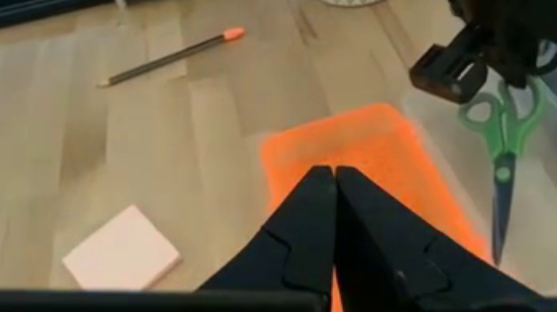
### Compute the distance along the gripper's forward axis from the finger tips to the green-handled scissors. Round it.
32 cm

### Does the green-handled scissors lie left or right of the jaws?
Right

